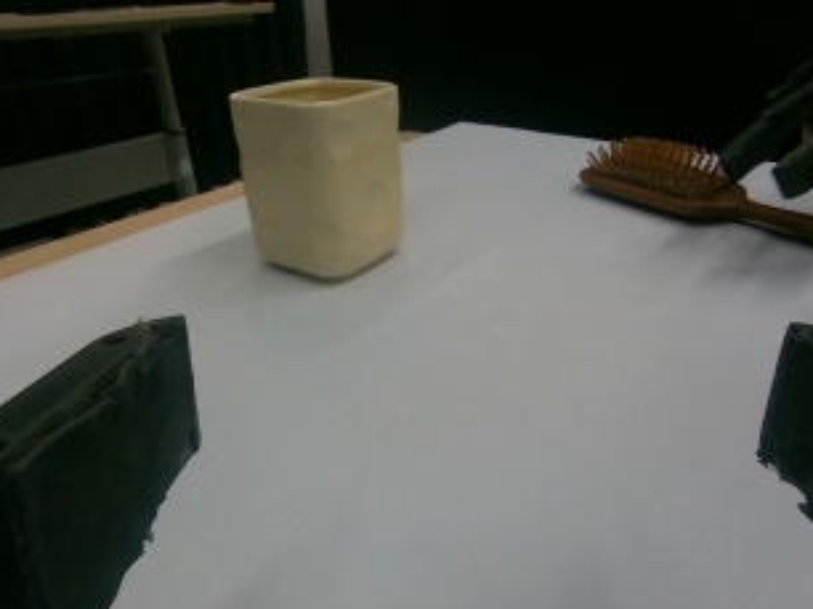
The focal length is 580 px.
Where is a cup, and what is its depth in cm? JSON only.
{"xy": [317, 171], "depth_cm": 32.8}
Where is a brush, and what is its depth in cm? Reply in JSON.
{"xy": [684, 171], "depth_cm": 45.0}
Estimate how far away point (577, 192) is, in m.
0.512
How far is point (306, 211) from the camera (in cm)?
34.5
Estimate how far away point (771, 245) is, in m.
0.407
